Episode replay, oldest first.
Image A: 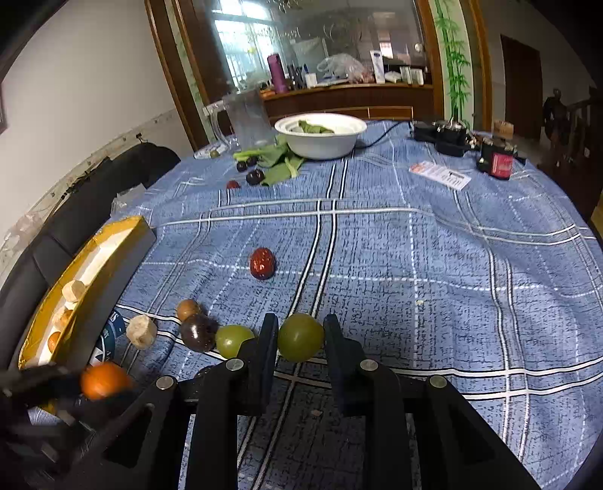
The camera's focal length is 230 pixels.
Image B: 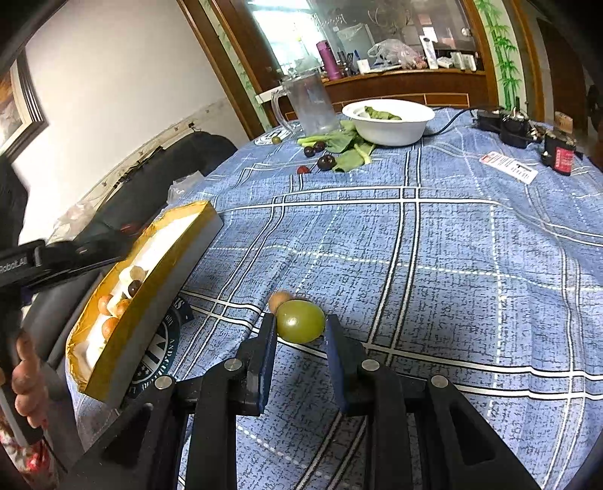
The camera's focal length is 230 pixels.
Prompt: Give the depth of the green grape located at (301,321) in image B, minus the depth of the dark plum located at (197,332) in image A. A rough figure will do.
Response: -3 cm

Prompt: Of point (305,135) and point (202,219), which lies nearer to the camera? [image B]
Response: point (202,219)

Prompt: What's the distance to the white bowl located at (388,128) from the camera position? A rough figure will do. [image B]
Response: around 27 cm

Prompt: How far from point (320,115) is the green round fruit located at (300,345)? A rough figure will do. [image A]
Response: around 42 cm

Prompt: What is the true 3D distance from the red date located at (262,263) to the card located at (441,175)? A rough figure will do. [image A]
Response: around 27 cm

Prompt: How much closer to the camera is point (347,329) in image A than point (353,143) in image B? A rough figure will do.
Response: 20 cm

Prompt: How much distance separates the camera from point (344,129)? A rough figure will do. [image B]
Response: around 39 cm

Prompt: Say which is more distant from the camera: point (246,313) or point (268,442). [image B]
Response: point (246,313)

